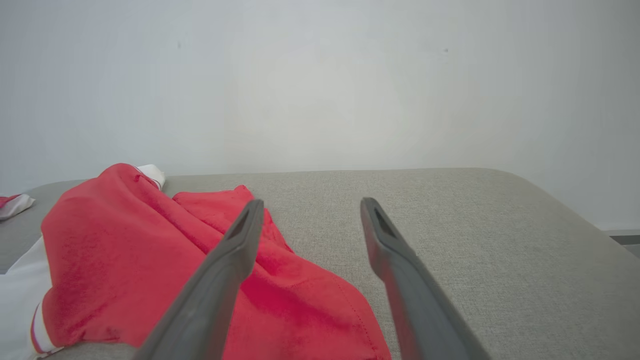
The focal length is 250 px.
point (577, 320) distance from viewpoint = 19 centimetres
depth to point (202, 220) = 29 centimetres
point (75, 339) observed depth = 19 centimetres
nearer item, point (335, 175) vs point (355, 71) = Point (335, 175)
